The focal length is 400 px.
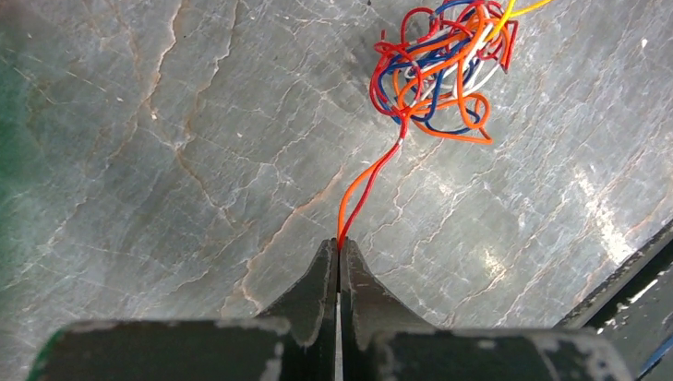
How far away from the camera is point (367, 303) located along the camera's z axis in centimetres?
8.7

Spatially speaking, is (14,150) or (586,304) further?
(586,304)

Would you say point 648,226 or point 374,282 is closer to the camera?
point 374,282

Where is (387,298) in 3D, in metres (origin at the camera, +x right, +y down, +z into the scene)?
(0.012, 0.025, 0.091)

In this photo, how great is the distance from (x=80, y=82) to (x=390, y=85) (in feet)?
0.445

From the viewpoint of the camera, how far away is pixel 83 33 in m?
0.162

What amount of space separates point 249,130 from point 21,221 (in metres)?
0.104

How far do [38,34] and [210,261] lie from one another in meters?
0.117

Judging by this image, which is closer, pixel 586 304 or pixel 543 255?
pixel 543 255

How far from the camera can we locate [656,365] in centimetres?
29.6

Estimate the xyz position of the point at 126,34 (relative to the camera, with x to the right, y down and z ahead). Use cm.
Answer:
(-8.6, -6.4, 16.6)

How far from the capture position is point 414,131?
20.7 cm

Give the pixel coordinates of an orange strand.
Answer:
[363,188]

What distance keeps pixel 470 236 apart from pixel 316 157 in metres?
0.104

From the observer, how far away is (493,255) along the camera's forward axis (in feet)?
0.781

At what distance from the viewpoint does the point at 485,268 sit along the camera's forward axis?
0.239 meters

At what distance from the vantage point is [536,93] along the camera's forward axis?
221 mm

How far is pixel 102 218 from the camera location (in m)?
0.179
